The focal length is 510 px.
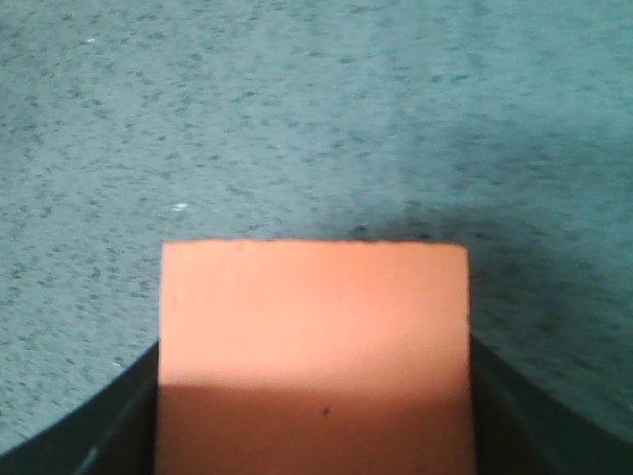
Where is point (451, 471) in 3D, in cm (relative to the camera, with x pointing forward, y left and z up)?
(6.9, -1.8, -3.1)

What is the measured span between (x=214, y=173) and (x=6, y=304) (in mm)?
105

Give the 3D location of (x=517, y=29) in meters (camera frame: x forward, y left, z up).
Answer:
(0.203, -0.079, 0.082)

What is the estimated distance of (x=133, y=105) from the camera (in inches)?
8.96

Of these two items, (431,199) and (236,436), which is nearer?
(236,436)

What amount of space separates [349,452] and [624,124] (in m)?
0.17

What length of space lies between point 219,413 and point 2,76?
23.2 cm

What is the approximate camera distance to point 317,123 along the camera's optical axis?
0.21 m

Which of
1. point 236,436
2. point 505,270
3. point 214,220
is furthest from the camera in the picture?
point 214,220

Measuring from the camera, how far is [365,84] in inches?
8.25

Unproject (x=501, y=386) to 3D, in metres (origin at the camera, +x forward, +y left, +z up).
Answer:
(0.083, -0.029, -0.024)

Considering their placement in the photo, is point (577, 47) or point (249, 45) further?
point (249, 45)

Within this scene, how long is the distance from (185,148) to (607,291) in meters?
0.17

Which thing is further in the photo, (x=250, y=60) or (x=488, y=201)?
(x=250, y=60)

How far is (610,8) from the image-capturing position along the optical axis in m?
0.20

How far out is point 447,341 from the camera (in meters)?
0.09

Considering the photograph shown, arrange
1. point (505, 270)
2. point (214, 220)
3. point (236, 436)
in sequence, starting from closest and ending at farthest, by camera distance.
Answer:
point (236, 436) → point (505, 270) → point (214, 220)

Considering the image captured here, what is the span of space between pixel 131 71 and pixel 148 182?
5.5 cm

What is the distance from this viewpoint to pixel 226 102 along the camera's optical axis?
0.720 ft

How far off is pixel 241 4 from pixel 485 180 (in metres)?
0.13

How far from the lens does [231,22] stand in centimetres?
22.7

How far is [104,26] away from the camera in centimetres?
23.9

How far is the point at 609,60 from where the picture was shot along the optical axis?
0.636ft
